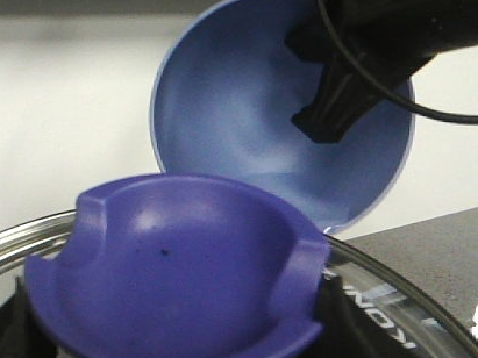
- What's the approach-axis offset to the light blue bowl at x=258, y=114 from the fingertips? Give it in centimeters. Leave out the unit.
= 23.0
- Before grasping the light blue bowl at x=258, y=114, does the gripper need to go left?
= No
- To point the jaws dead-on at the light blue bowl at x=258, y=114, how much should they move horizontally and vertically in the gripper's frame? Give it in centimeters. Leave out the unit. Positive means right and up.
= [4.8, -2.5]
